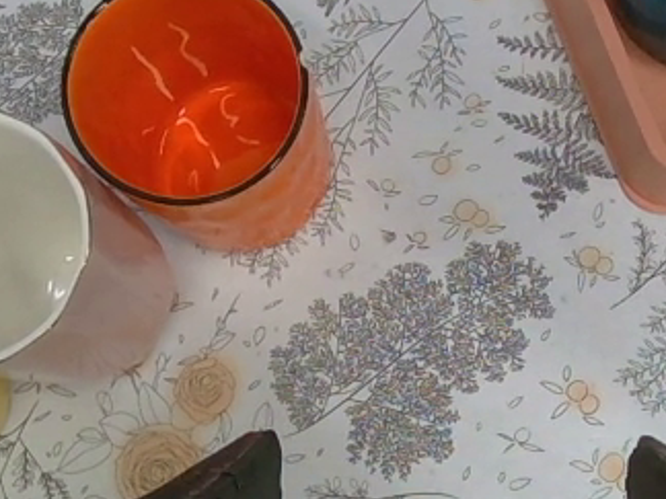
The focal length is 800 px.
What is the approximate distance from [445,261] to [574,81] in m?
0.106

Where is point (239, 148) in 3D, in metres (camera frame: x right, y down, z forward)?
(-0.041, -0.045, 0.383)

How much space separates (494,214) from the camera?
0.364m

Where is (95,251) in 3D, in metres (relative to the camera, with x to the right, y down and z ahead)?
(-0.073, 0.002, 0.268)

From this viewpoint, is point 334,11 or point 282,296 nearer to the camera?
point 282,296

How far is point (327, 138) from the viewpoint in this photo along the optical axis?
35.9cm

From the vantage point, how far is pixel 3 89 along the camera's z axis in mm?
411

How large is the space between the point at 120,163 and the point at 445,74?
0.151 m

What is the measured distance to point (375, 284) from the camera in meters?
0.364

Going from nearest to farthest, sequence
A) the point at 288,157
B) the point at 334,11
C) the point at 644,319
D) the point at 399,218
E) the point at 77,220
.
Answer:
the point at 288,157, the point at 77,220, the point at 644,319, the point at 399,218, the point at 334,11

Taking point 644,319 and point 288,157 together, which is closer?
point 288,157

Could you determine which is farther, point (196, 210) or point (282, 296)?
point (282, 296)

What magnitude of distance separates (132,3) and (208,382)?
15.6 cm

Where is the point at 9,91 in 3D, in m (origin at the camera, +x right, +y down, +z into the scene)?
(-0.148, -0.072, 0.411)

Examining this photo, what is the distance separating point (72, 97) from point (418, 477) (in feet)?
0.656

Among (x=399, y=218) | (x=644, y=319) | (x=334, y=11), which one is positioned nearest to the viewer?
(x=644, y=319)

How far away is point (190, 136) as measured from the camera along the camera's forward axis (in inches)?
15.07

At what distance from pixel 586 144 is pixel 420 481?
0.171 meters

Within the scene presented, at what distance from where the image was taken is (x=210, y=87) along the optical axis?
380mm

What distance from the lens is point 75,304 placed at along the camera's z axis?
0.265 meters

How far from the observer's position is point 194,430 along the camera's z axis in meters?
0.359

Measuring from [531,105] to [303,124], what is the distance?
5.15 inches

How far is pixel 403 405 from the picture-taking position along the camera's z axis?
348 millimetres
